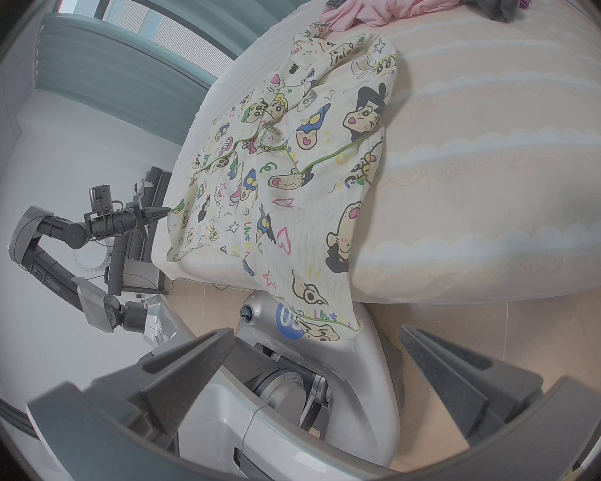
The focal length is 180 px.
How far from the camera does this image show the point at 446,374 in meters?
0.04

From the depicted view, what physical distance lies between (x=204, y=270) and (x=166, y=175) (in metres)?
2.50

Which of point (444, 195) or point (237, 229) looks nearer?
point (444, 195)

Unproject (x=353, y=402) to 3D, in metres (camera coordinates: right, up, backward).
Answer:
(0.094, -0.300, -0.255)

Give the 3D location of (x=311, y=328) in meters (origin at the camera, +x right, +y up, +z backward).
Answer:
(0.011, -0.093, -0.178)

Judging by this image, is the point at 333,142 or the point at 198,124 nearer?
the point at 333,142

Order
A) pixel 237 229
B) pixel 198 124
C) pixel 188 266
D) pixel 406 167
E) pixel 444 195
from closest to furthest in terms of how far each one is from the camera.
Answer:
pixel 444 195
pixel 406 167
pixel 237 229
pixel 188 266
pixel 198 124

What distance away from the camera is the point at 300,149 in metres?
0.19

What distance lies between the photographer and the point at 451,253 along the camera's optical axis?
0.10 metres

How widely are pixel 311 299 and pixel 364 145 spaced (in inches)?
5.99

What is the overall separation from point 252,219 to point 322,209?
111 millimetres

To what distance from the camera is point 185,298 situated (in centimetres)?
163.0

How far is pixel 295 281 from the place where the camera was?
0.18 meters

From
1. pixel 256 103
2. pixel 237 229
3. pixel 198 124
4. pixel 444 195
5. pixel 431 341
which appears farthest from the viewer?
pixel 198 124

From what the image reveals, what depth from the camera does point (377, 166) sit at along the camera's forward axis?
0.14 metres

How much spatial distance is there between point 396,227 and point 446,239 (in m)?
0.04

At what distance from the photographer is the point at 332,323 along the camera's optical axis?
0.530ft

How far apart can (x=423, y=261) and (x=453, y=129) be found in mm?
110

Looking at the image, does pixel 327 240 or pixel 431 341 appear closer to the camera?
pixel 431 341

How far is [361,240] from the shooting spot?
0.450 feet

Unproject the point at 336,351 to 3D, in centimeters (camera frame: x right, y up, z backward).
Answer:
(6.5, -20.9, -30.2)

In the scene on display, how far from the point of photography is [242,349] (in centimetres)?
32.0

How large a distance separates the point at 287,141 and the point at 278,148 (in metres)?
0.03
